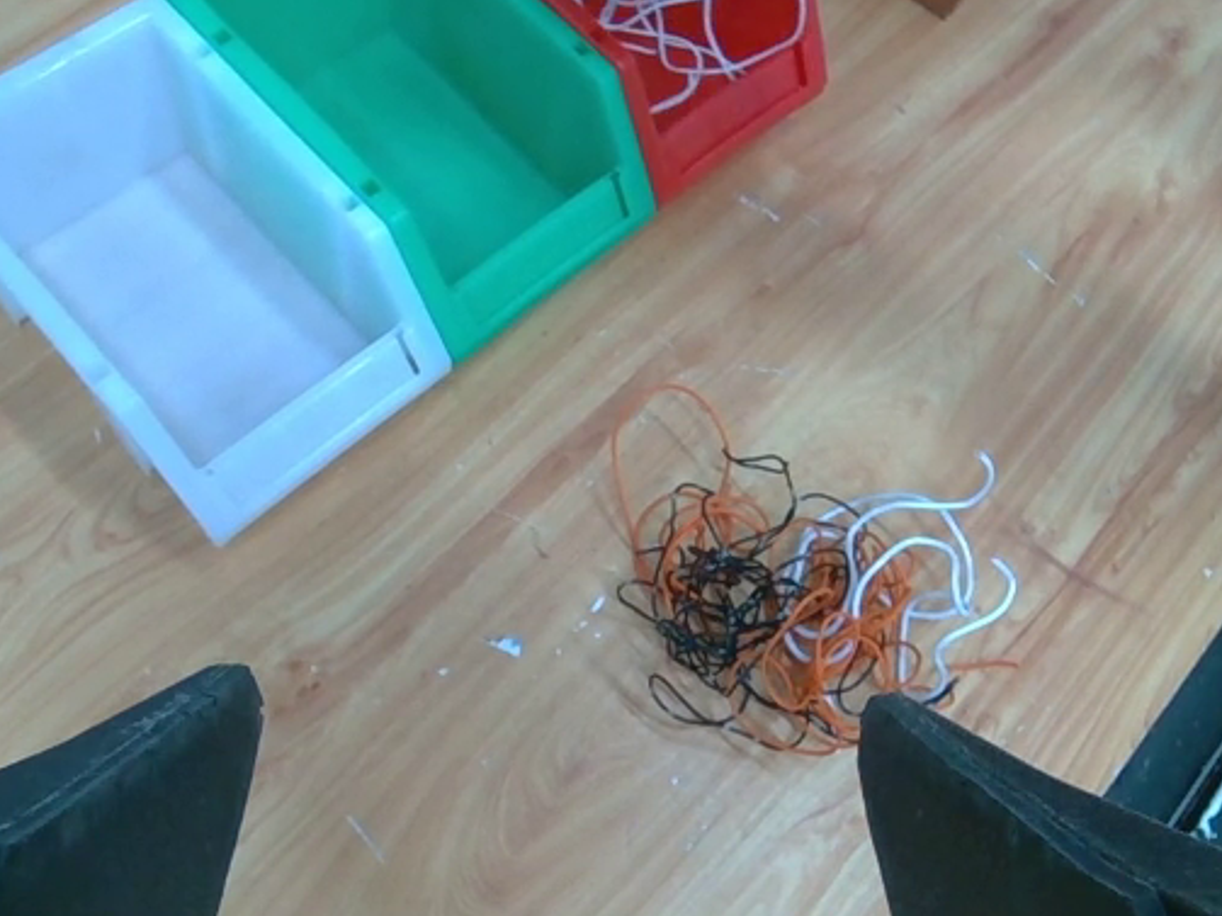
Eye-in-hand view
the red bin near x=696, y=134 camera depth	468 millimetres
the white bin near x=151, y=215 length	185 millimetres
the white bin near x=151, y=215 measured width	119 millimetres
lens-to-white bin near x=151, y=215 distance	464 millimetres
